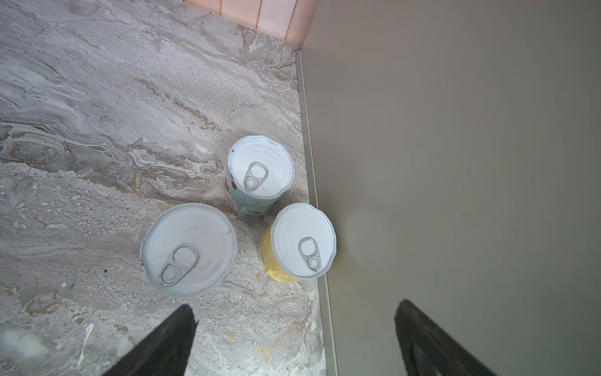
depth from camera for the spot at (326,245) 22.9 centimeters
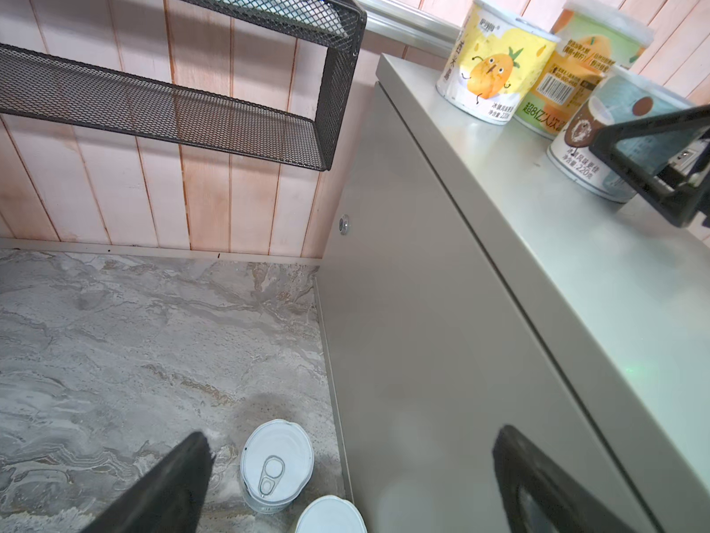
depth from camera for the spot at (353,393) 35.2 centimeters
